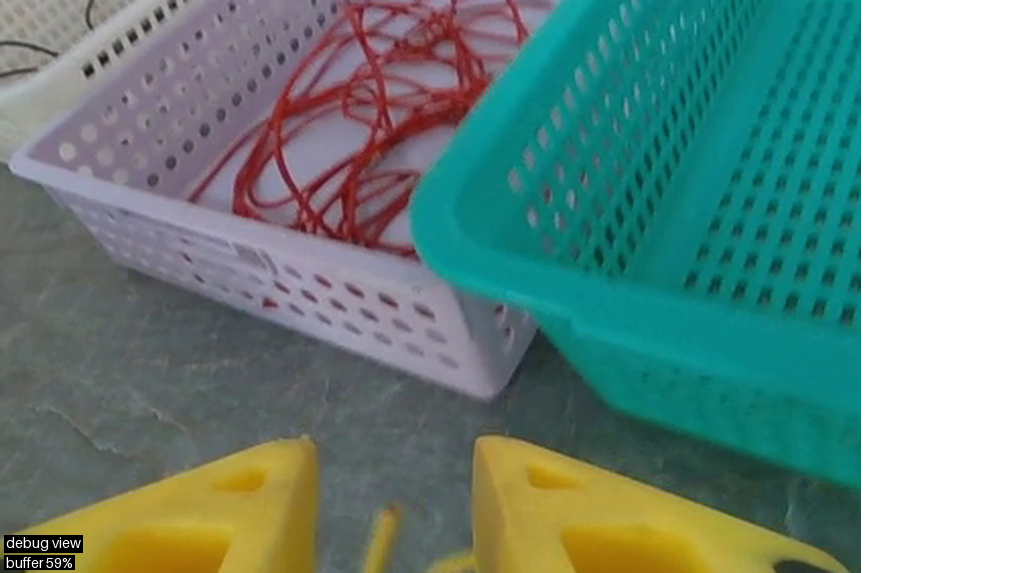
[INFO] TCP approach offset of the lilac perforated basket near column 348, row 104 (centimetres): 35.7
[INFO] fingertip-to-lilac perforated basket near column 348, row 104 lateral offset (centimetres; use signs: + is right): -2.8
